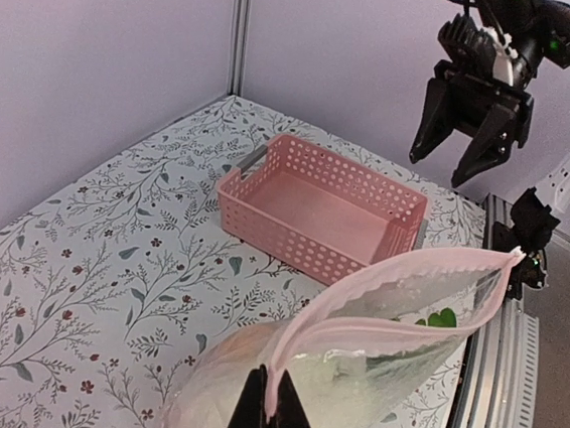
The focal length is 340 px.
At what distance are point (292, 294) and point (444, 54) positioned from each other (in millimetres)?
568

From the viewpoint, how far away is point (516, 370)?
0.41m

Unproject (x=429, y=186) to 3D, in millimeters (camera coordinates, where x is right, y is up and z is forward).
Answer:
(320, 59, 715)

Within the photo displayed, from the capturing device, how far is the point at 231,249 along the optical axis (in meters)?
0.51

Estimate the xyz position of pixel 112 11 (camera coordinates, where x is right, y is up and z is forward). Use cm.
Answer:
(-29.3, 34.8, 46.7)

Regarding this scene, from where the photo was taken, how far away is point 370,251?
0.54 metres

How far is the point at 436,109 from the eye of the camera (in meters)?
0.28

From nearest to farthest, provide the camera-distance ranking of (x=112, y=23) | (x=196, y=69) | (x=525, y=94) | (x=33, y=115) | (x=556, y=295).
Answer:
(x=525, y=94) → (x=33, y=115) → (x=112, y=23) → (x=556, y=295) → (x=196, y=69)

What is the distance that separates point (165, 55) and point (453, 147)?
669mm

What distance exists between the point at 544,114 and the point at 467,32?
1.897 ft

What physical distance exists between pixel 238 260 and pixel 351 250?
181 mm

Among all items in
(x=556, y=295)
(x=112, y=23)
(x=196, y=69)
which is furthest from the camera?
(x=196, y=69)

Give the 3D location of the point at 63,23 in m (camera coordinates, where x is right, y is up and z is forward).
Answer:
(-0.340, 0.296, 0.398)

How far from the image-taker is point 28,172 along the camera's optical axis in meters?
0.46

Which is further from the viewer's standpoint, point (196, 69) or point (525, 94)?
point (196, 69)

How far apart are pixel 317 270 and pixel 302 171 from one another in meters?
0.23

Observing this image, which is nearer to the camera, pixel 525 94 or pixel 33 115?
pixel 525 94

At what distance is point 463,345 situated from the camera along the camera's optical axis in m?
0.44

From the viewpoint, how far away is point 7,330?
13.03 inches

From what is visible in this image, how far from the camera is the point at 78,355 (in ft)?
1.11

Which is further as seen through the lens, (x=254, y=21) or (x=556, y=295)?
(x=254, y=21)

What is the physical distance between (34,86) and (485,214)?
0.91 meters

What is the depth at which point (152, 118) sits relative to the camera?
2.283 feet
